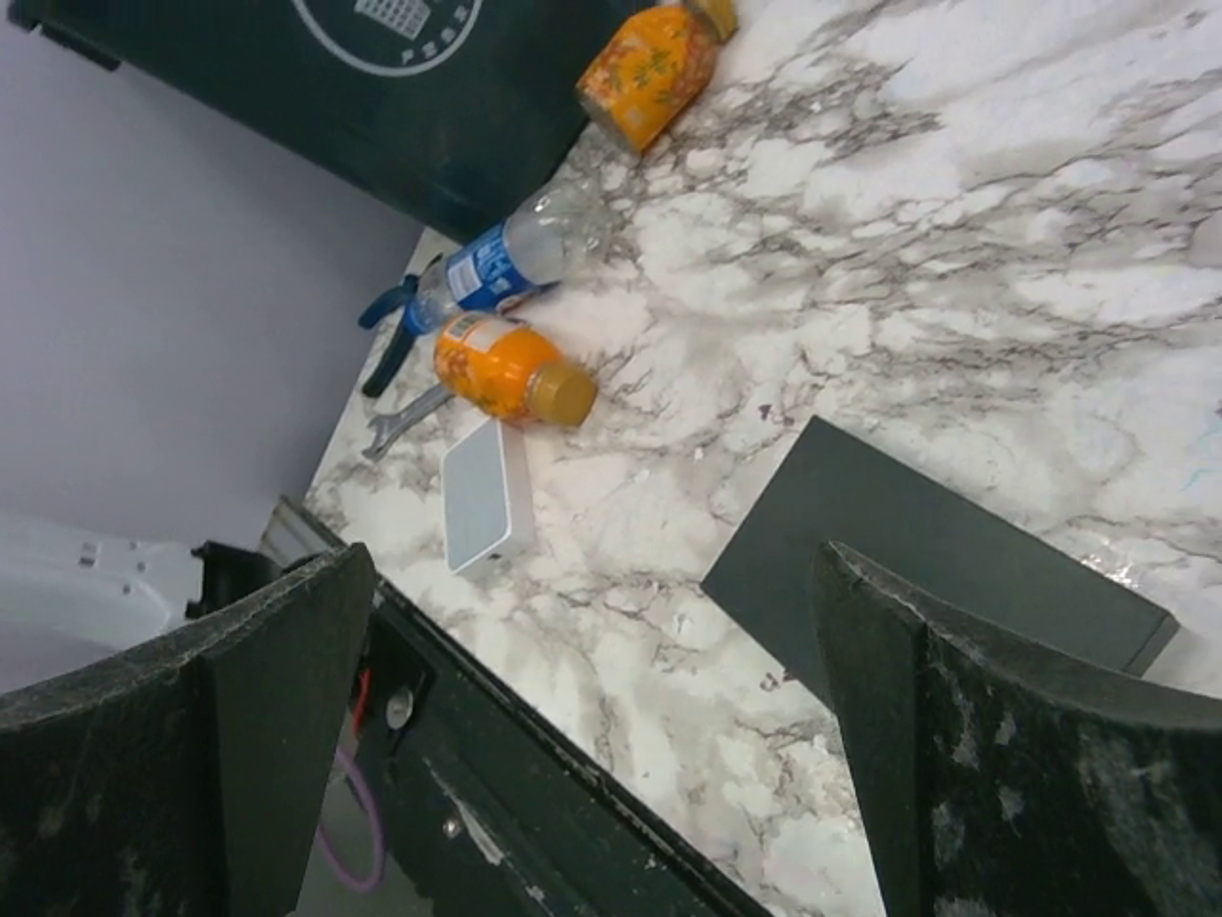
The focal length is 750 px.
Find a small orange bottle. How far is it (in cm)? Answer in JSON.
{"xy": [493, 362], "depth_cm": 49.0}
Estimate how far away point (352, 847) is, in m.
0.52
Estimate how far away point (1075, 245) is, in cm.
31.4
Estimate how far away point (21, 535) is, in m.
0.42
